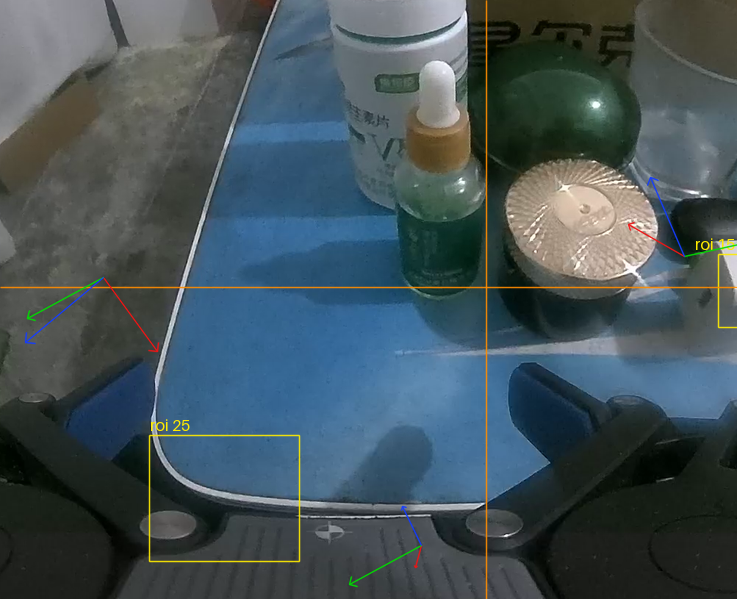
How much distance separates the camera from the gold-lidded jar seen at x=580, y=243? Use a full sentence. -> The photo places the gold-lidded jar seen at x=580, y=243 at a depth of 6.9 inches.
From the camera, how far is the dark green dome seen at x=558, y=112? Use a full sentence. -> From the viewpoint of this photo, the dark green dome seen at x=558, y=112 is 8.1 inches away.
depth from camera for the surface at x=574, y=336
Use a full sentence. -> The photo places the surface at x=574, y=336 at a depth of 7.9 inches.
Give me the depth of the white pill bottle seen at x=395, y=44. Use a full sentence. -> The photo places the white pill bottle seen at x=395, y=44 at a depth of 6.8 inches.
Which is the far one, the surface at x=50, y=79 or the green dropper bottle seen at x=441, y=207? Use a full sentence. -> Of the pair the surface at x=50, y=79 and the green dropper bottle seen at x=441, y=207, the one farther out is the surface at x=50, y=79.
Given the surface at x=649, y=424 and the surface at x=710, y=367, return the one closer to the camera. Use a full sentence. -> Of the surface at x=649, y=424 and the surface at x=710, y=367, nearest the camera position is the surface at x=649, y=424.
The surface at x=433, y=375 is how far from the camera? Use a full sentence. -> The z-distance from the camera to the surface at x=433, y=375 is 7.9 inches.
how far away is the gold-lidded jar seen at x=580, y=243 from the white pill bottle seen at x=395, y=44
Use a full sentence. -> As the crow flies, the white pill bottle seen at x=395, y=44 to the gold-lidded jar seen at x=580, y=243 is 3.6 inches.
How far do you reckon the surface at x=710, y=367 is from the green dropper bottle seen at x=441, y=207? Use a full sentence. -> The green dropper bottle seen at x=441, y=207 lies at a distance from the surface at x=710, y=367 of about 5.0 inches.
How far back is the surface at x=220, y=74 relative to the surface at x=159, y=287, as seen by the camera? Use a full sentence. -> In this image, the surface at x=220, y=74 is behind the surface at x=159, y=287 by roughly 12.7 inches.
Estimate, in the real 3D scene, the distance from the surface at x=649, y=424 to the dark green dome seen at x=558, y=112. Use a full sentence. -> Going straight from the surface at x=649, y=424 to the dark green dome seen at x=558, y=112 covers 6.2 inches.
